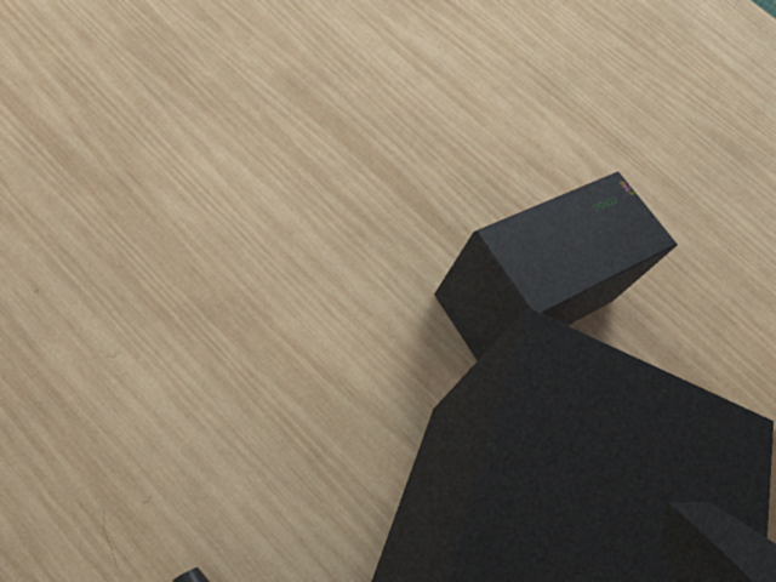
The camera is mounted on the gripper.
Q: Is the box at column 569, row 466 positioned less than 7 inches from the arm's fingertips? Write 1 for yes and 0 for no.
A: 1
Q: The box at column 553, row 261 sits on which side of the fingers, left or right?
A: I'm going with right.
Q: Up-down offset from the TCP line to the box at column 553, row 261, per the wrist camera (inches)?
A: You need 0.7 inches up.
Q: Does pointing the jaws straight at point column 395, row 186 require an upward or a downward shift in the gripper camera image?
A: Up, in its own frame.
